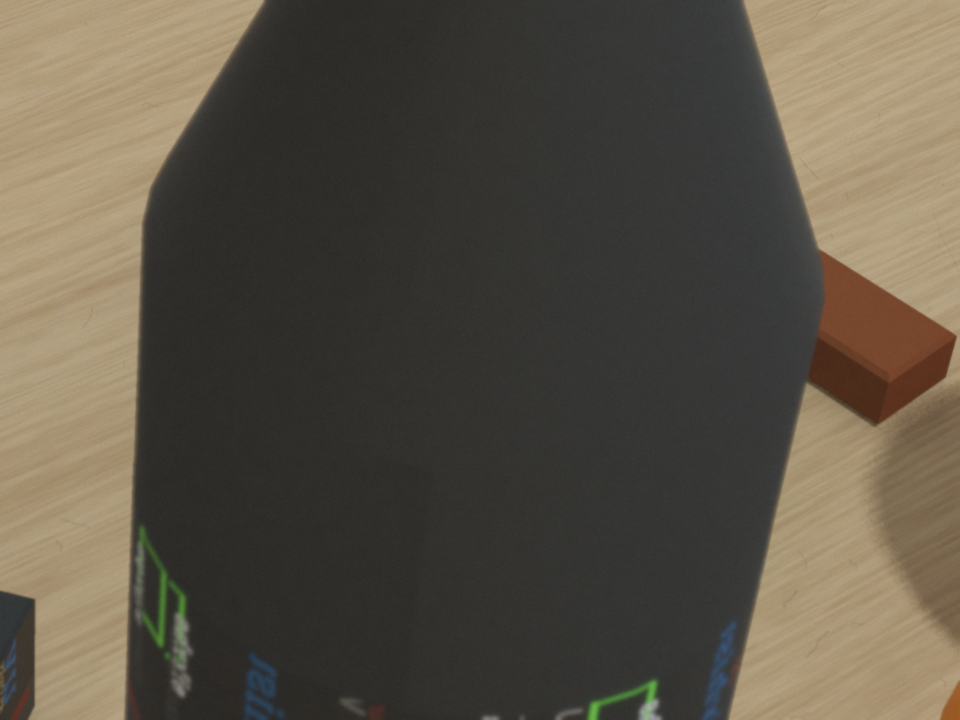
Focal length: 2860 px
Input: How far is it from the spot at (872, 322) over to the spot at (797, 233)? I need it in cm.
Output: 28.9
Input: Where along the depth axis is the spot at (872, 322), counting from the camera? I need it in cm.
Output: 59.2
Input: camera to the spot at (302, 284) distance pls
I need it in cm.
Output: 28.8
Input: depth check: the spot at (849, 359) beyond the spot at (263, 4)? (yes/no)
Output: yes
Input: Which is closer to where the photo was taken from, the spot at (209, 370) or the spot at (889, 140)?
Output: spot at (209, 370)
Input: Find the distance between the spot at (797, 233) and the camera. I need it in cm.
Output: 30.7
